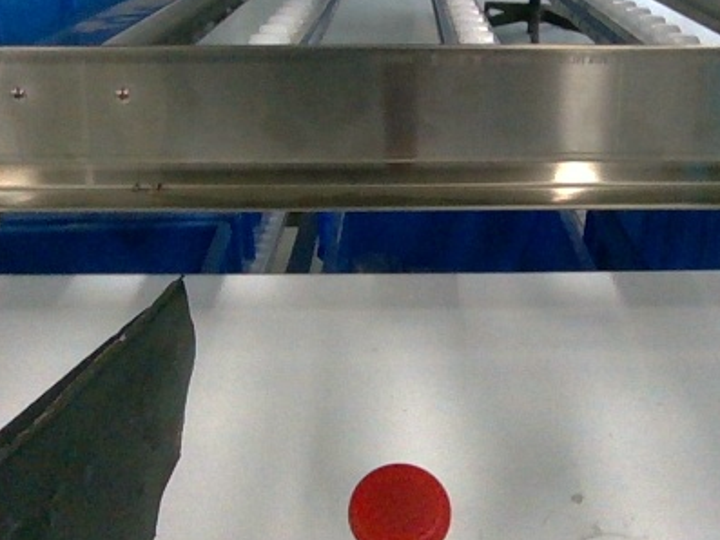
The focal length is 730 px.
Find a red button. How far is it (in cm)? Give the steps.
Location: (401, 511)
Edge pixels: (349, 523), (450, 523)
Size in pixels = 450 − 349 = 101 px
Actual size ≈ 3.7 cm
Depth = focal length × actual size ÷ size in pixels = 730 × 3.7 ÷ 101 = 26.7 cm
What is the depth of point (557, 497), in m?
0.35
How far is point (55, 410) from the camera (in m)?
0.08
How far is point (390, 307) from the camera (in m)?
0.47
